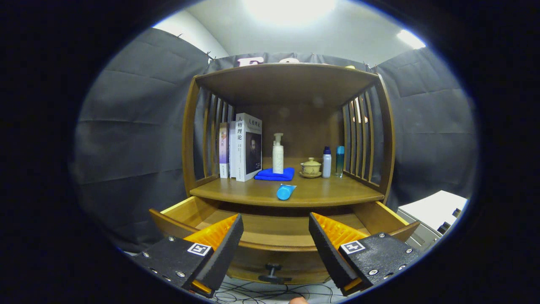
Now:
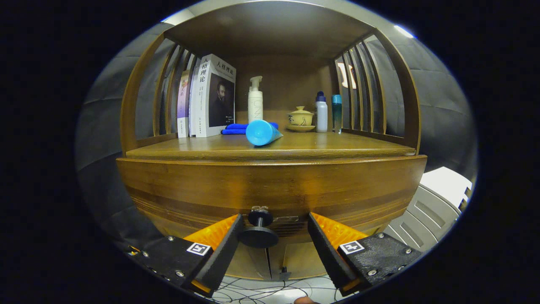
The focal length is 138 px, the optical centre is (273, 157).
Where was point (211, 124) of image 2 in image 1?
[247, 172]
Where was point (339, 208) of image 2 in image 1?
hidden
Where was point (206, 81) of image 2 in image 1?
[242, 139]
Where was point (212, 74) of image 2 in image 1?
[246, 132]
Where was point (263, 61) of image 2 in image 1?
[283, 111]
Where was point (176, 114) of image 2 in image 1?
[218, 159]
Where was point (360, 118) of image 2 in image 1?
[356, 165]
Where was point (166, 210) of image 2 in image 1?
hidden
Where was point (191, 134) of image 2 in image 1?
[231, 176]
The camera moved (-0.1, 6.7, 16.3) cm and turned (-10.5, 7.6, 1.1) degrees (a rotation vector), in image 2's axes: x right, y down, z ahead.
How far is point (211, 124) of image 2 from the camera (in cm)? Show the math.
Match in image 1: (247, 172)
Lens distortion: too large to triangulate
Estimated depth ≈ 31.7 cm
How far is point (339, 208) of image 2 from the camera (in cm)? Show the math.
Match in image 1: hidden, so can't triangulate
Estimated depth ≈ 14.4 cm
